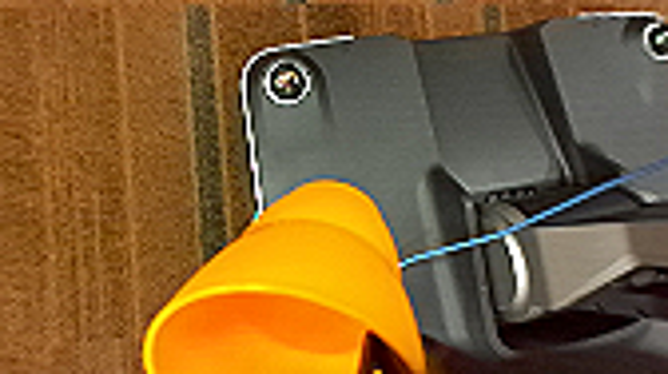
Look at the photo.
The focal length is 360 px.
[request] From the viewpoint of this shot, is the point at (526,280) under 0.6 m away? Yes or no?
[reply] yes
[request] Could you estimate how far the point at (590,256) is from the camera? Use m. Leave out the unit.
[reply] 0.286
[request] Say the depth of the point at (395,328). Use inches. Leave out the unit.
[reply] 3.7
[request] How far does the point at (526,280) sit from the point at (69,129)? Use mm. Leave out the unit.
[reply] 768
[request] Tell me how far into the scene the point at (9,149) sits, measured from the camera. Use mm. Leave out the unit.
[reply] 637
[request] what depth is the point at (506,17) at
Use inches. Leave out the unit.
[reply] 31.7
